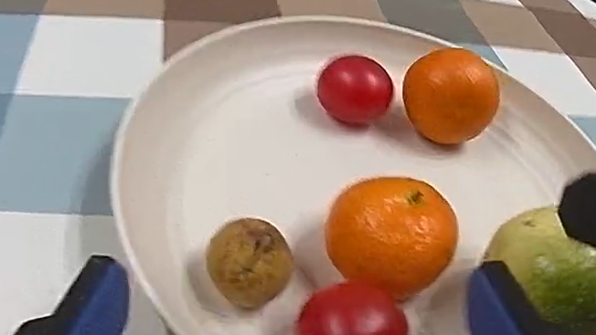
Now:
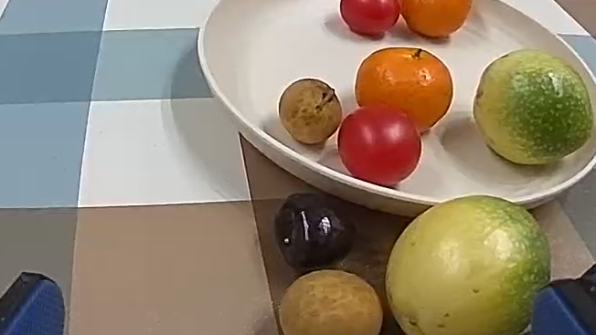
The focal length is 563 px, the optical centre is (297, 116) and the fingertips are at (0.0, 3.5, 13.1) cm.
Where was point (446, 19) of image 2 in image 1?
[461, 124]
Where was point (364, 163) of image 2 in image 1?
out of view
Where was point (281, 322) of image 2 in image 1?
out of view
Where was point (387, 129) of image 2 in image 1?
[362, 320]
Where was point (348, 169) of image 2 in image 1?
out of view
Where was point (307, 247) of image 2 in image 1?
out of view
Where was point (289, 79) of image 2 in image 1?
[223, 216]
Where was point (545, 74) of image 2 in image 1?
[579, 264]
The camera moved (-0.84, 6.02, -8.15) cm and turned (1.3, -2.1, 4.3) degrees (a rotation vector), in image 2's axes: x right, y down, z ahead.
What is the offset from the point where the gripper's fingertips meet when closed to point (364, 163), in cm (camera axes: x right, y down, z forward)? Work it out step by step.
In image 1: out of view, so can't triangulate
Depth by eye ≈ 24.1 cm
Right of the camera = (x − centre x) × depth / focal length = (364 − 297) × 24.1 / 563 = 2.9 cm
Down from the camera = (y − centre y) × depth / focal length = (163 − 116) × 24.1 / 563 = 2.0 cm
From the fingertips = (right, down, depth) − fingertips = (2.9, 2.0, 24.1) − (0.0, 3.5, 13.1) = (2.9, -1.5, 11.0) cm
Between the fingers? no
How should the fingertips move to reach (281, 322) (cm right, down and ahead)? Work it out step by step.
In image 1: out of view, so can't triangulate
Depth by eye ≈ 18.4 cm
Right of the camera ≈ -0.6 cm
Down from the camera ≈ 7.1 cm
From the fingertips = (right, down, depth) − fingertips = (-0.6, 7.1, 18.4) − (0.0, 3.5, 13.1) = (-0.6, 3.6, 5.3) cm
Between the fingers? no
